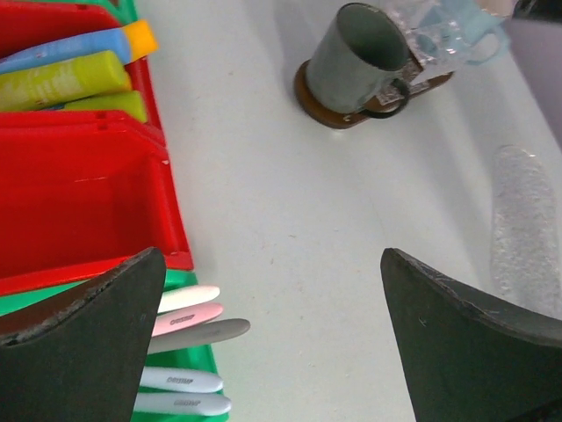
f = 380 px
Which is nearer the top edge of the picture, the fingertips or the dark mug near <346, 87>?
the dark mug near <346, 87>

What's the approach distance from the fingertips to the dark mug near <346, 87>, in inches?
11.3in

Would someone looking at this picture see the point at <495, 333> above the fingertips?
no

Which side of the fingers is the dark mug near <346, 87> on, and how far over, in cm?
7.9cm to the right

